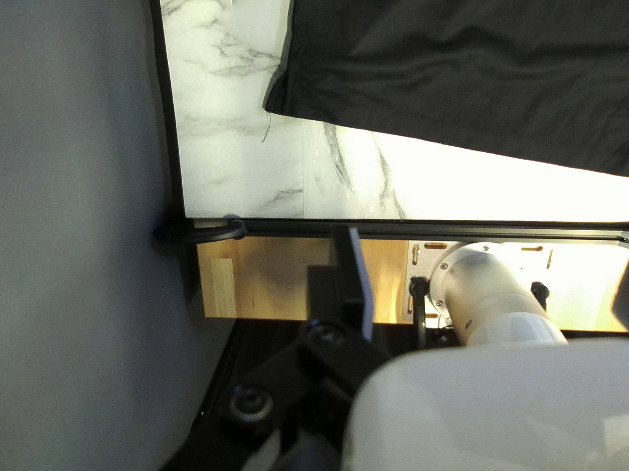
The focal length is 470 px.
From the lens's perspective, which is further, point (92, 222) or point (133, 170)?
point (133, 170)

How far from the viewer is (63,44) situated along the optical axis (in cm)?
40.2

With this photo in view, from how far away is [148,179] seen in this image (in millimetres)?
571

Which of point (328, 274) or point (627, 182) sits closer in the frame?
point (328, 274)

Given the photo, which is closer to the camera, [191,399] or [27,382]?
[27,382]

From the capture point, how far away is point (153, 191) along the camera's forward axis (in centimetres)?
59.1

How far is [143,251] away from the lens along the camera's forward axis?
567mm

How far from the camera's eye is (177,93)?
0.57 meters

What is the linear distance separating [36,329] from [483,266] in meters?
0.45

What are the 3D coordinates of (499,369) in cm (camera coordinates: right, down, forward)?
(3.0, 2.2, 7.9)

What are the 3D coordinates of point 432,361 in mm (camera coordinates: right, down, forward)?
(20, 21, 81)

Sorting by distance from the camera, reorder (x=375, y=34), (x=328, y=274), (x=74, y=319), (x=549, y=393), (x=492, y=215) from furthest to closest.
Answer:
(x=492, y=215), (x=375, y=34), (x=74, y=319), (x=328, y=274), (x=549, y=393)

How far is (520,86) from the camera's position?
21.32 inches

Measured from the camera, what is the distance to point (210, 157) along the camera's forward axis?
596 mm

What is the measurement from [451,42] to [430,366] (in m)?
0.52

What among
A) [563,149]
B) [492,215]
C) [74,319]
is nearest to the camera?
[74,319]

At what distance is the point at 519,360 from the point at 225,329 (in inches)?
35.92

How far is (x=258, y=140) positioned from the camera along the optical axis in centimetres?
58.4

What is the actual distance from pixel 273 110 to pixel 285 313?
28.7 cm

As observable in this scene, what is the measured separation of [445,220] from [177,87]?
365mm

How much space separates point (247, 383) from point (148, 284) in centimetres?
52.6

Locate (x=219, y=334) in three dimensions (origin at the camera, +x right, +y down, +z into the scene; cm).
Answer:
(-18.2, 19.1, 90.9)

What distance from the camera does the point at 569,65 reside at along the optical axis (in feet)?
1.75
